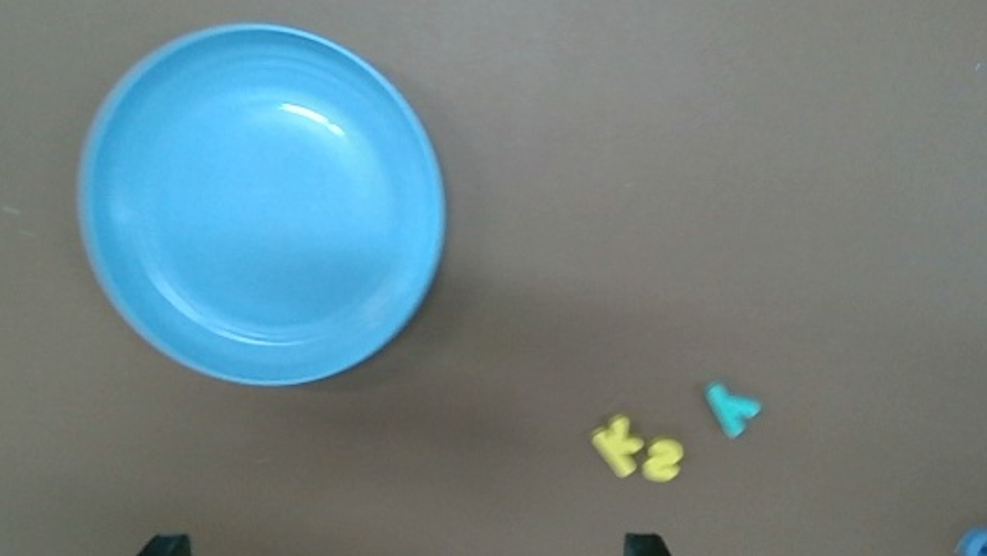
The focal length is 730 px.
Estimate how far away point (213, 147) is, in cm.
41.1
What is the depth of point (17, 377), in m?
0.443
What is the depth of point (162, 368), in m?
0.441
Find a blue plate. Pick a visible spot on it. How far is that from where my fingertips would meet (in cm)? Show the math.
Where the fingertips would meet: pixel (410, 550), depth ≈ 16.4 cm
Blue plate: pixel (264, 208), depth ≈ 41.7 cm
Ahead = object depth − fingertip depth = 41.7 − 16.4 = 25.3 cm
Right of the fingertips ≈ -9.9 cm
Down from the fingertips ≈ -10.0 cm
Total distance = √(ahead² + right² + down²) = √(25.3² + (-9.9)² + (-10.0)²) = 28.9 cm
